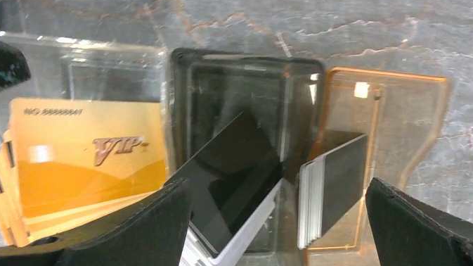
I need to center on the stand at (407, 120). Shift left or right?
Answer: right
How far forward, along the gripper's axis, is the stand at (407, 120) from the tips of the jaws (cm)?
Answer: 10 cm
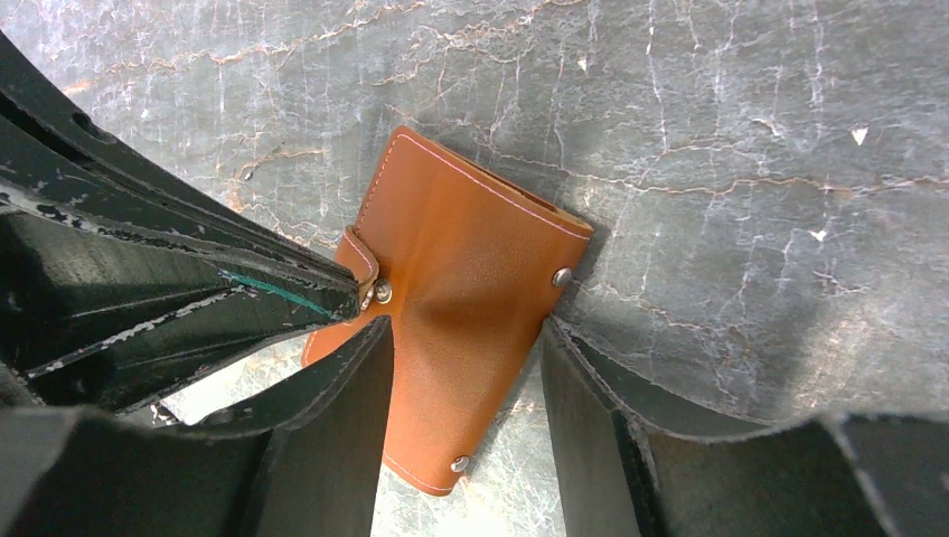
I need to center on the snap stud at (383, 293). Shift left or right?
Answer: left
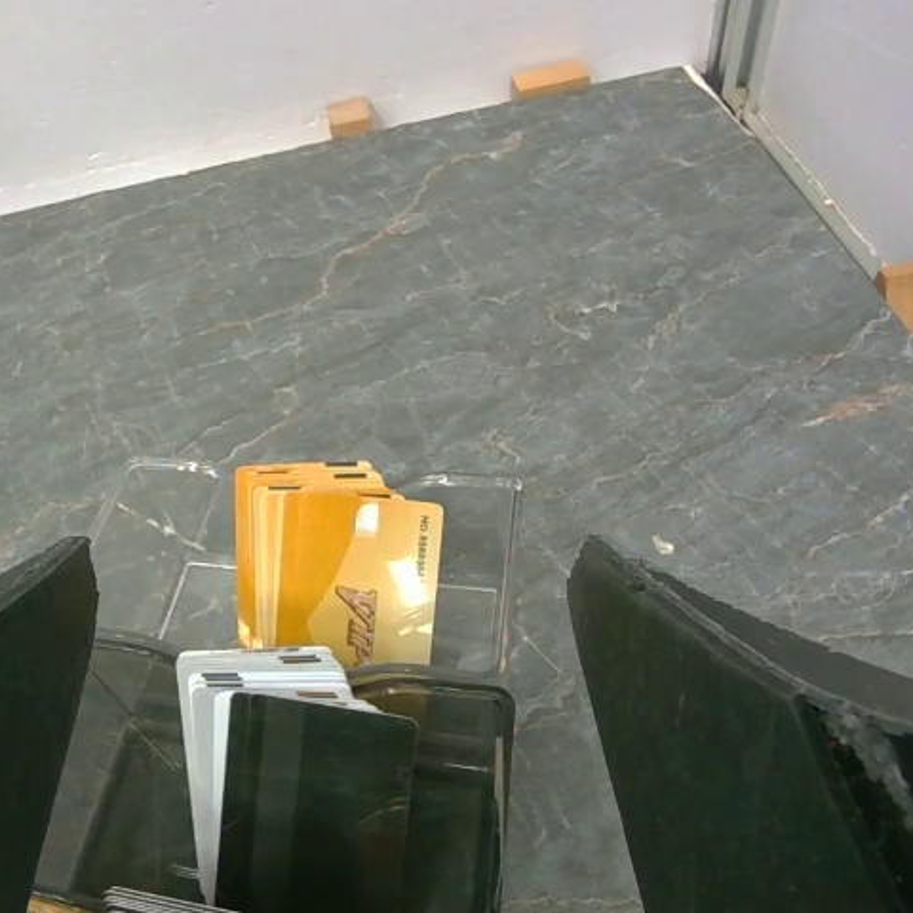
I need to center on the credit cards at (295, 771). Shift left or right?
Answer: left
